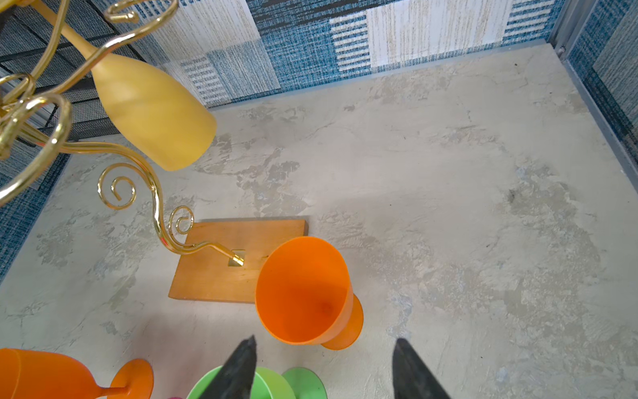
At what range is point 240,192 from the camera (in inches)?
20.25

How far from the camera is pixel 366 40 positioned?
0.55 m

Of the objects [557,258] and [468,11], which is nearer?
[557,258]

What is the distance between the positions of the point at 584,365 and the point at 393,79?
0.49m

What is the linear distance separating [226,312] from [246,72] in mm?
473

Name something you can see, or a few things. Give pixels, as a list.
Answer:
- gold wire wine glass rack (209,247)
- yellow wine glass (151,108)

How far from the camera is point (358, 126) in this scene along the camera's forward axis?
0.52 meters

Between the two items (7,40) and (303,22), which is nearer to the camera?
(303,22)

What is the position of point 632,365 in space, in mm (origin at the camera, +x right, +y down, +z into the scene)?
(325, 161, 271)

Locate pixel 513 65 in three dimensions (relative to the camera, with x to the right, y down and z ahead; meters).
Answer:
(0.351, -0.227, 0.488)

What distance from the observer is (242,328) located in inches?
15.50

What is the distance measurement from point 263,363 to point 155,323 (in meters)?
0.20

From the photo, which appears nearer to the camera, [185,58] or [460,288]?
[460,288]

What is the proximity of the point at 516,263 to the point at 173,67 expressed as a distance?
2.388ft

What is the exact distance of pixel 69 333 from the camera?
0.47m

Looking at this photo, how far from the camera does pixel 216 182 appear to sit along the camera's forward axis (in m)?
0.54

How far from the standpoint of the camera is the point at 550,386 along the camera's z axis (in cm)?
28.0

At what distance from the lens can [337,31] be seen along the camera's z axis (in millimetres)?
536
